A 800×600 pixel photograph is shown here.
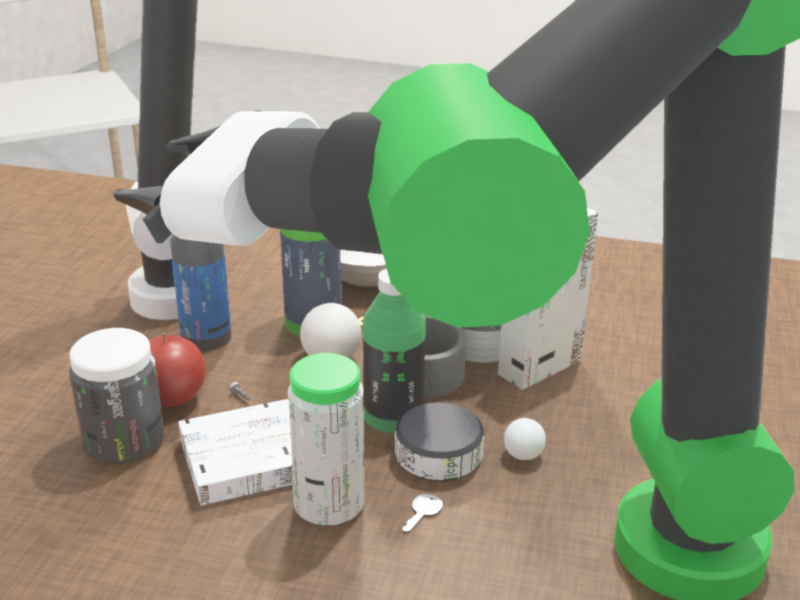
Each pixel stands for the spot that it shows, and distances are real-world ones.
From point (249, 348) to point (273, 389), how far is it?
8.7 centimetres

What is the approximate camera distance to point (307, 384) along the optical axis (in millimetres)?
861

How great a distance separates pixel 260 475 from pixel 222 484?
0.035m

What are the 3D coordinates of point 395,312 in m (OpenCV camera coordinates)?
(-0.004, 0.012, 0.989)

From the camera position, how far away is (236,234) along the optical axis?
1.892ft

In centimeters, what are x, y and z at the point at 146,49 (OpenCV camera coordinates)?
(-26.6, -26.3, 109.7)

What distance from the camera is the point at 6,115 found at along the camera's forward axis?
2775 millimetres

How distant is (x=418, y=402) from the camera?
1.044 metres

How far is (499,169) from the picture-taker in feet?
1.510

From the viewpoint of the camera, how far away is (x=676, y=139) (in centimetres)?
69.3

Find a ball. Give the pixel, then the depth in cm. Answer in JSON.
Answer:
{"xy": [524, 439], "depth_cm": 98.8}

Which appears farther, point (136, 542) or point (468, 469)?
point (468, 469)

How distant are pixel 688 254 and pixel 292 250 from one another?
0.529 metres

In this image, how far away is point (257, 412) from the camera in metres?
1.034

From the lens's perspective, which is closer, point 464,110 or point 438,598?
point 464,110

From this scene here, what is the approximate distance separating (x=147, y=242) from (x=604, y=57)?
753mm

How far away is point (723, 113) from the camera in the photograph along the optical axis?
2.171 ft
